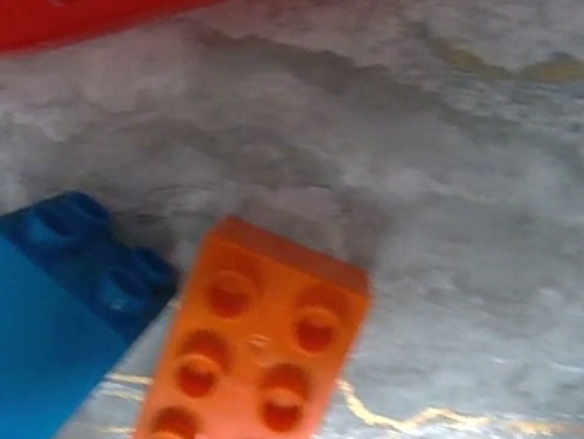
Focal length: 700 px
- the blue brick located at (18,336) / pixel (39,203) distance: 2.7 cm.
- the red-orange brick located at (247,372) distance from lens: 12.4 cm.
- the blue brick located at (18,336) range from camera: 11.4 cm.
- pixel (341,429) camera range: 14.6 cm.
- est. distance pixel (155,87) to pixel (499,66): 6.6 cm.
- camera-to-pixel (549,16) distance: 12.8 cm.
- 3D distance between the red-orange brick located at (247,372) and pixel (561,102): 7.7 cm.
